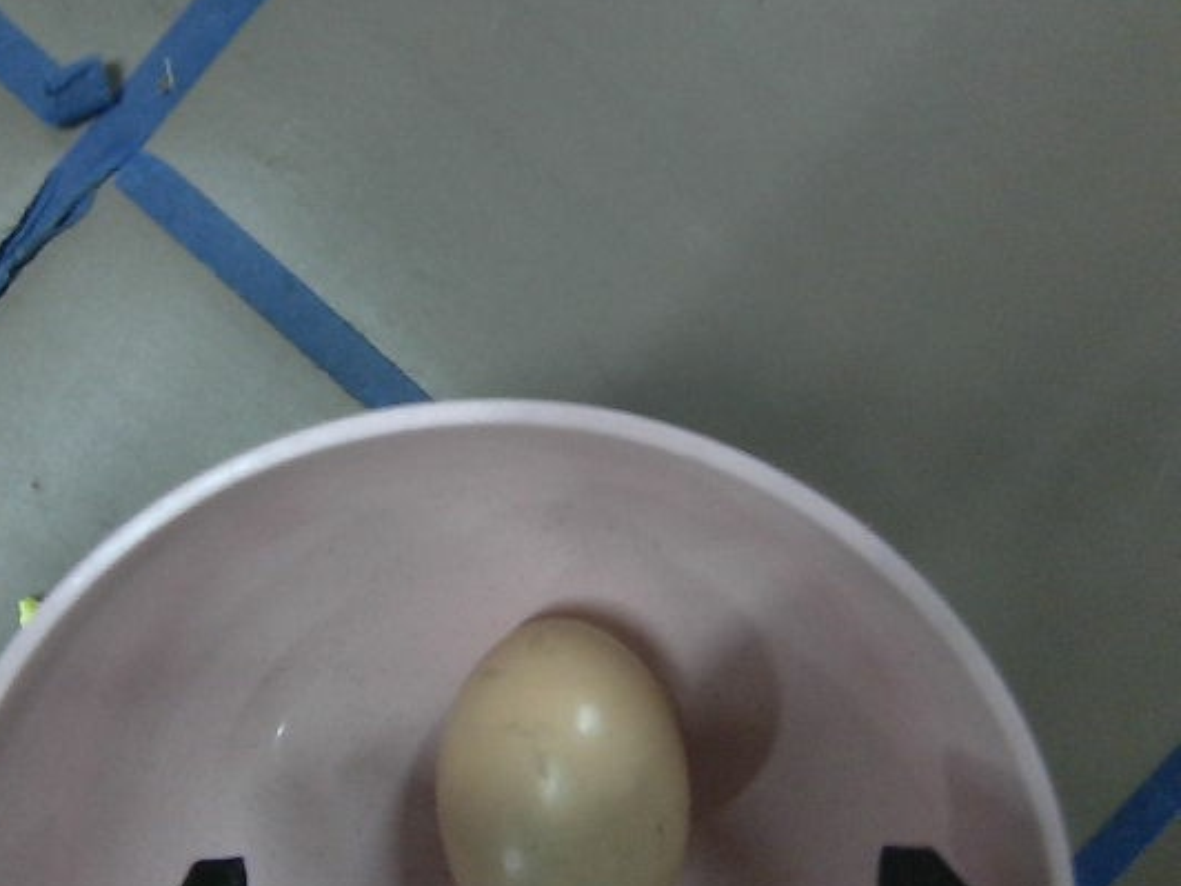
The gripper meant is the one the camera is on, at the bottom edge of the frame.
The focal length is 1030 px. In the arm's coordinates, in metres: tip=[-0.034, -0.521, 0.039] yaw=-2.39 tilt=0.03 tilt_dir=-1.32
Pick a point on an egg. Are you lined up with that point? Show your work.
Egg: at (562, 758)
Where the gripper would land: (556, 880)
Error right in the picture ≈ 0.001 m
Error up in the picture ≈ 0.019 m
Picture right, in the arm's axes = (cos(yaw), sin(yaw)) = (cos(-2.39), sin(-2.39)) = (-0.731, -0.683)
Picture up, in the arm's axes = (-sin(yaw), cos(yaw)) = (0.683, -0.731)
Move = error right × picture right + error up × picture up = 0.001 × (-0.731, -0.683) + 0.019 × (0.683, -0.731) = (0.012, -0.015) m
Goal = tip + move = (-0.034, -0.521) + (0.012, -0.015) = (-0.022, -0.536) m
Distance to move = √(0.012² + (-0.015)²) = 0.019 m
Lined up (within 0.02 m)? 0.019 < 0.02, so yes
